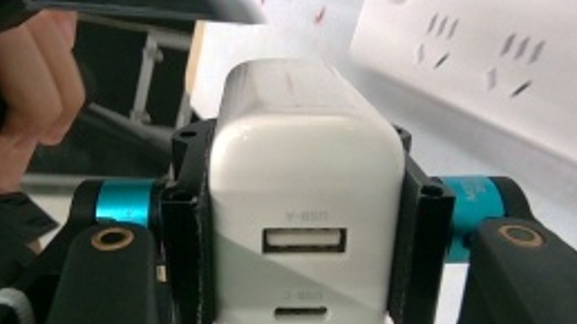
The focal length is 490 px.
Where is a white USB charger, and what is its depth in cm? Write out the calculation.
Pixel: (303, 170)
Edge pixels: (213, 222), (396, 222)
Span in pixels = 396 − 213 = 183 px
Real span ≈ 3.2 cm
Depth = focal length × real span / span in pixels = 490 × 3.2 / 183 = 8.6 cm
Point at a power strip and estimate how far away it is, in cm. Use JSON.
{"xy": [551, 27], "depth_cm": 17.4}
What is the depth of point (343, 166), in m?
0.080
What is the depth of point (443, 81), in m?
0.216
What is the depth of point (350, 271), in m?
0.087
